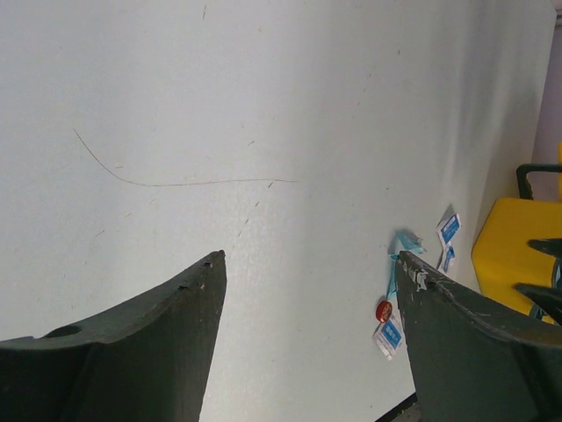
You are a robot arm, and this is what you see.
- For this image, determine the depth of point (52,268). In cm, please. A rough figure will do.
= 21
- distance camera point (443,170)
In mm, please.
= 502
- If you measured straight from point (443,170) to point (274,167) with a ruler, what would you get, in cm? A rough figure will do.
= 30
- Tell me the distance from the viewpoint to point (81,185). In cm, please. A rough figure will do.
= 21
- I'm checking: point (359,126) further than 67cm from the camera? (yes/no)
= No
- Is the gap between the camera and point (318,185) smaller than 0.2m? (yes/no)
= No
